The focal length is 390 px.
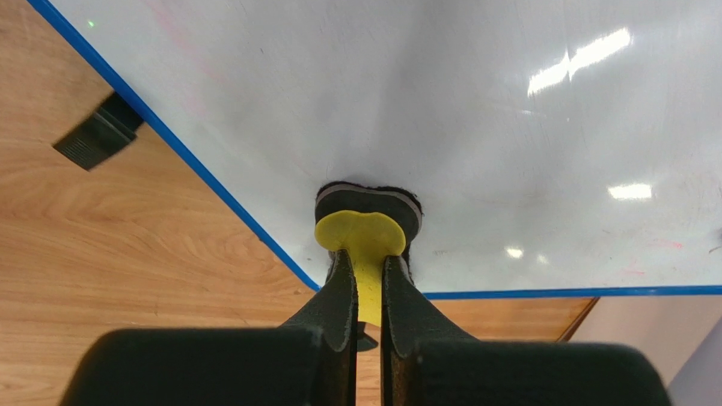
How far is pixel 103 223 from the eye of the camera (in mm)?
164

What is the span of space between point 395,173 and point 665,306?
44.7cm

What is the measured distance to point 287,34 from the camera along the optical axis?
107 mm

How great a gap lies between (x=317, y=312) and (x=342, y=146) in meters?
0.063

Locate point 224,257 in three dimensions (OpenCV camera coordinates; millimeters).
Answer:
(-66, 27, 192)

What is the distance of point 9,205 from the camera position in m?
0.149

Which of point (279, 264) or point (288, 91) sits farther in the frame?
point (279, 264)

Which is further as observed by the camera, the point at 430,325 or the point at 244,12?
the point at 244,12

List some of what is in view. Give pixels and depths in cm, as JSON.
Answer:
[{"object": "whiteboard", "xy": [454, 95], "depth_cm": 11.0}, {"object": "small eraser", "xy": [368, 203], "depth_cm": 13.5}]

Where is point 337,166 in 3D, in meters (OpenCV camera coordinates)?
(-0.008, -0.013, 0.141)

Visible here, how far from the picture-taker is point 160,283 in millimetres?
185

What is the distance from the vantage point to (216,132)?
0.137 metres

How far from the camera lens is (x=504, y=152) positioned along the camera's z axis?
0.397 ft

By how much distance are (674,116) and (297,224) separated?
13.7 centimetres

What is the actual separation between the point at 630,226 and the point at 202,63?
0.147 meters

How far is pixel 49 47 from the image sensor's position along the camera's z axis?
134 millimetres

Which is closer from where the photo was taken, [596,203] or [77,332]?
[596,203]

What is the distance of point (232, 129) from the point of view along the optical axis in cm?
13.5
